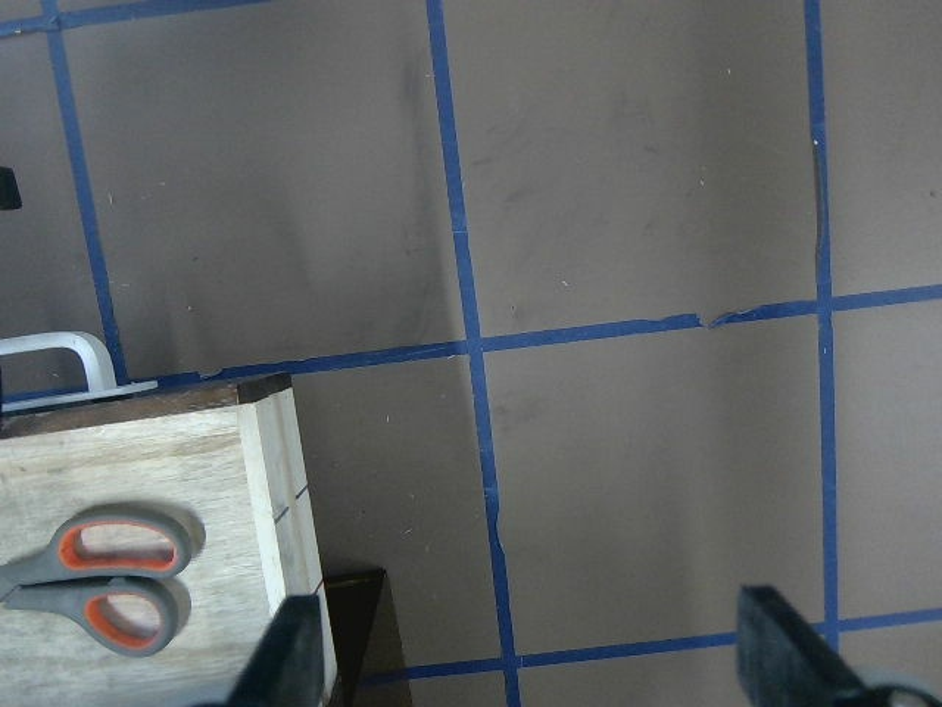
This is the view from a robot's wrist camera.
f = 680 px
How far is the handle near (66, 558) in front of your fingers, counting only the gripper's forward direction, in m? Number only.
0.188
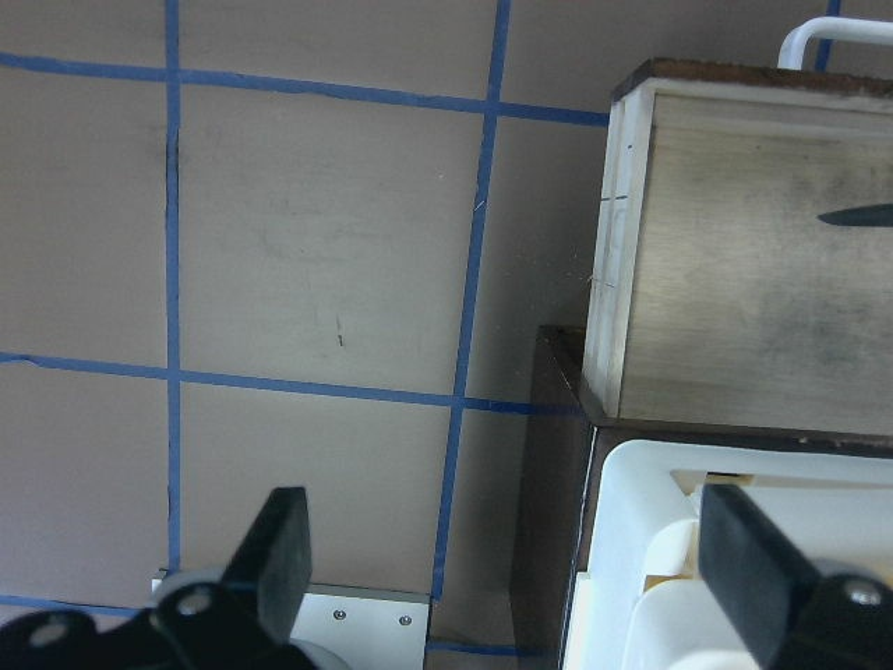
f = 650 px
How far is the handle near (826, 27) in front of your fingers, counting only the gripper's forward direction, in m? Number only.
0.220
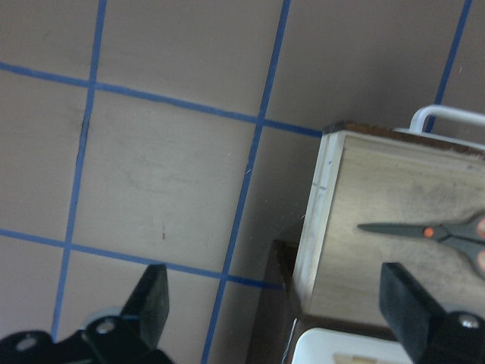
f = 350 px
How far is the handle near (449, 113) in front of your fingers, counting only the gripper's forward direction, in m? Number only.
0.222
